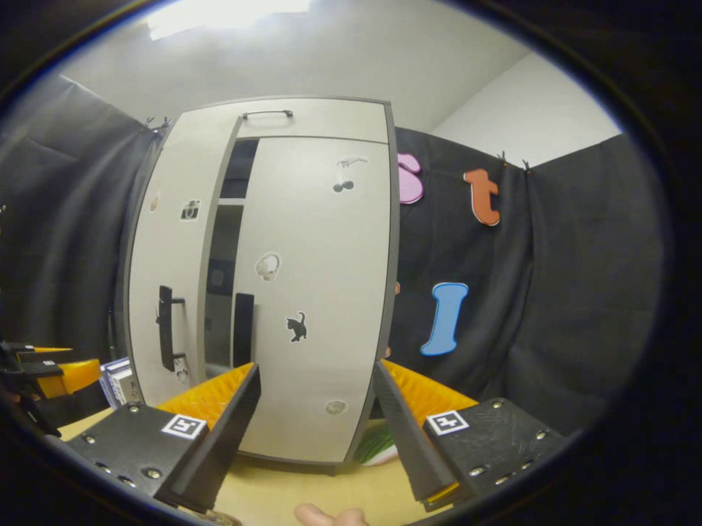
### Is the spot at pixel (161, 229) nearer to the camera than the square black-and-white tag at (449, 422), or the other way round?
The square black-and-white tag at (449, 422).

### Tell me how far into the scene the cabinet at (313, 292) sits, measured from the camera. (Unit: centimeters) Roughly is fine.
36 cm.

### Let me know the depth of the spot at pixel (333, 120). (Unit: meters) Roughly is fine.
0.42 m.

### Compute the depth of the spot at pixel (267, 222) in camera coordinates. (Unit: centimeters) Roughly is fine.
36 cm.

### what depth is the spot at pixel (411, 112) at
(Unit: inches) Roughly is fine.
65 in.

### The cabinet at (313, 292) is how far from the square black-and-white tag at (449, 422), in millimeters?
308 mm.

